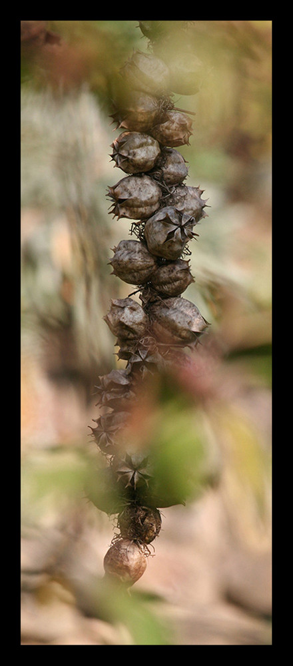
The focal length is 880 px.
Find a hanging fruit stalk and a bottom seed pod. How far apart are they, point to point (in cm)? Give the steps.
Hanging fruit stalk: pixel (154, 285), depth: about 21.2 cm
Bottom seed pod: pixel (124, 562), depth: about 21.7 cm
Offset across the image: about 6.8 cm
Depth offset = 21.7 - 21.2 = 0.5 cm
Straight-line distance = sqrt(offset across the image^2 + depth offset^2) = sqrt(6.8^2 + 0.5^2) = 6.8 cm
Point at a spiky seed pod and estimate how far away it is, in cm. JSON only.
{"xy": [177, 321], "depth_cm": 20.7}
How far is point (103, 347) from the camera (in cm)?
25.4
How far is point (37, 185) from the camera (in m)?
0.25
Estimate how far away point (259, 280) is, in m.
0.24
